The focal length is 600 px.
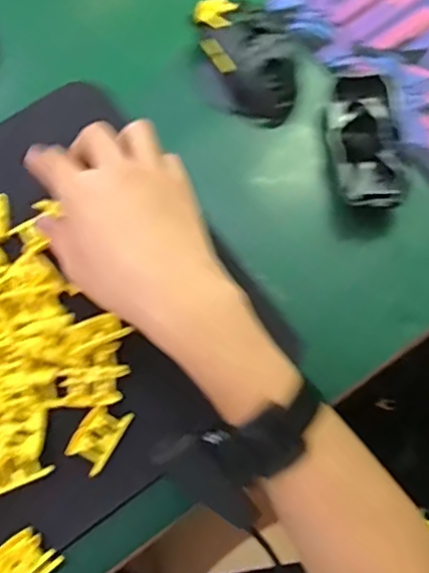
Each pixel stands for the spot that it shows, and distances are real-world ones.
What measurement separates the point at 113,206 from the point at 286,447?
0.554 ft

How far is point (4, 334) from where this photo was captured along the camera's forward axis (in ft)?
1.384

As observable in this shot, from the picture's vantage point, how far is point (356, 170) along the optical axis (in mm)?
467

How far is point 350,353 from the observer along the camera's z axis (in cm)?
44.1

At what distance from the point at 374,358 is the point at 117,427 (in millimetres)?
192

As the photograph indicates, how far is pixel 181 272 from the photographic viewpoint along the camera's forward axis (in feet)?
1.099

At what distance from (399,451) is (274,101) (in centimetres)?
55.8

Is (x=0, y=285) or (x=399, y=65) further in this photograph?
(x=399, y=65)

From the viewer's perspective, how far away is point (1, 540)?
384 millimetres

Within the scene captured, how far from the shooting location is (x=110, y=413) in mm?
412

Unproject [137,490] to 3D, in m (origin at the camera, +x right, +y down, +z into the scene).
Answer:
(-0.053, 0.139, 0.403)

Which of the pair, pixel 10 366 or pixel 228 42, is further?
pixel 228 42

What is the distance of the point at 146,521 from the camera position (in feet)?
1.316

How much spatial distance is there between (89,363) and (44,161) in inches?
5.51

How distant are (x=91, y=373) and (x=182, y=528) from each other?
22.8cm

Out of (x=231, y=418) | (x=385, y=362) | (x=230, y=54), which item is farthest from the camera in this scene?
(x=230, y=54)

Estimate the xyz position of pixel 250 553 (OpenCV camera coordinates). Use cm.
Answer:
(3.0, 22.0, 48.4)

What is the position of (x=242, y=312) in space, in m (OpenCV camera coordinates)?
(0.016, 0.014, 0.335)

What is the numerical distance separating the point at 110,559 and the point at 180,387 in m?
0.123

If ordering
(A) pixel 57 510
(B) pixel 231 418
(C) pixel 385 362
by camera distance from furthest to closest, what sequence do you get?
(C) pixel 385 362, (A) pixel 57 510, (B) pixel 231 418

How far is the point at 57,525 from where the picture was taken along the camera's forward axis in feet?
1.286

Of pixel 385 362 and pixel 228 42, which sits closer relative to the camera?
pixel 385 362

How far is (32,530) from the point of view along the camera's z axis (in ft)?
1.264
